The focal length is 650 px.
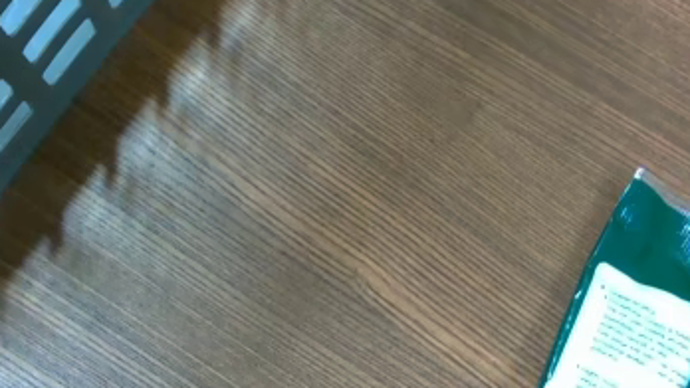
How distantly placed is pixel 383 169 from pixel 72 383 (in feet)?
0.51

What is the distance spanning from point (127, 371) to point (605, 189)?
218mm

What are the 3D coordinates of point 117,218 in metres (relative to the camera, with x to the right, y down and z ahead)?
(-0.095, 0.010, 0.268)

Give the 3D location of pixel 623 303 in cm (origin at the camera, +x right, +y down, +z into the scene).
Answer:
(11.5, 4.5, 26.4)

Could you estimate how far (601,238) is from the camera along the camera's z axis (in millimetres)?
275

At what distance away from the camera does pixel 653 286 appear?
0.27 meters

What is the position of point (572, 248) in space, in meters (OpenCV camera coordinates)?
(0.099, 0.024, 0.280)

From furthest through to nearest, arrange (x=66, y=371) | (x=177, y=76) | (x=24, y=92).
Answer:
1. (x=177, y=76)
2. (x=66, y=371)
3. (x=24, y=92)

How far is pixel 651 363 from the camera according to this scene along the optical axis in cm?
25.8

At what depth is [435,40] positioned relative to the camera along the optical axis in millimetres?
298

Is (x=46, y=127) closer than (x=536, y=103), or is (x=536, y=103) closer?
(x=46, y=127)

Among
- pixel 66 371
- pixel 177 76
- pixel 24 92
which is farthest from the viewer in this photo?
pixel 177 76

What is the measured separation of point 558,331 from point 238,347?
0.13 meters

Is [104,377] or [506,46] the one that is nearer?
[104,377]

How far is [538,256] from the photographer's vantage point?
10.94 inches

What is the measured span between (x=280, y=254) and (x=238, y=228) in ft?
0.07

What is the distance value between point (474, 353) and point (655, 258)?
87 mm

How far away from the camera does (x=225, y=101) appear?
0.28 meters

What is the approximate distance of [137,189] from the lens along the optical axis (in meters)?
0.27

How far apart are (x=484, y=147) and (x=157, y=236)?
5.78 inches

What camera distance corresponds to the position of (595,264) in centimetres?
27.0

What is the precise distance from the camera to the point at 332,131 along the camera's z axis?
0.933 ft
